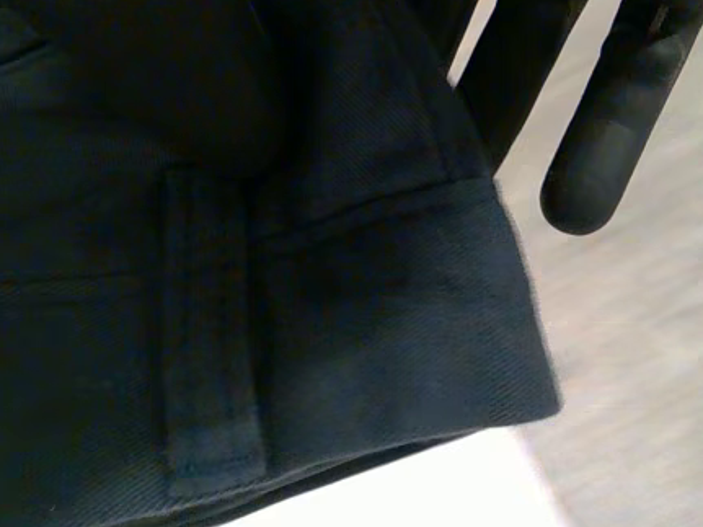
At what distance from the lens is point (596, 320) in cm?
55.5

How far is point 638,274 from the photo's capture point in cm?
53.6

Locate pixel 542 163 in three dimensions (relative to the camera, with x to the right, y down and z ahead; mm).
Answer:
(174, -91, 575)

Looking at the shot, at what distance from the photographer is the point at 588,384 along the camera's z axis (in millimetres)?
559

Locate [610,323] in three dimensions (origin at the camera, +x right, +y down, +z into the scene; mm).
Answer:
(223, 52, 549)

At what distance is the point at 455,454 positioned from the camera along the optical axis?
0.523 metres

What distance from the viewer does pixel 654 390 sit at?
533mm

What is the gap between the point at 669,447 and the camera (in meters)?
0.529

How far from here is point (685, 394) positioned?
52.1 cm

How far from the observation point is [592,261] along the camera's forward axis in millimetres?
555

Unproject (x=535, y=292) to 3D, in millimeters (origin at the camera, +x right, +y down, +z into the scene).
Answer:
(168, 26, 581)

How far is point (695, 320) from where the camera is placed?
51.5 centimetres
